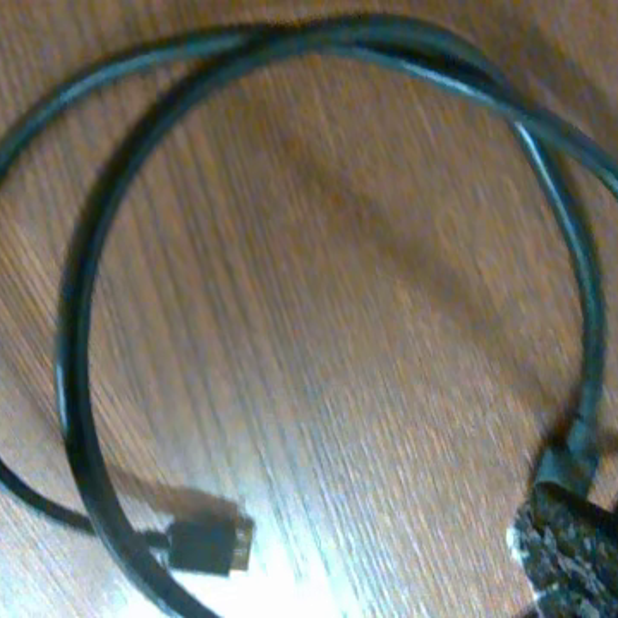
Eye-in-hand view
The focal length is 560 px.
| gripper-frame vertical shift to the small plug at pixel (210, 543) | Down by 8.1 cm. |
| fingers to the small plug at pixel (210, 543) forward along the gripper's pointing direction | 6.3 cm. |
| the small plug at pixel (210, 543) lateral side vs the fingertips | Left. |
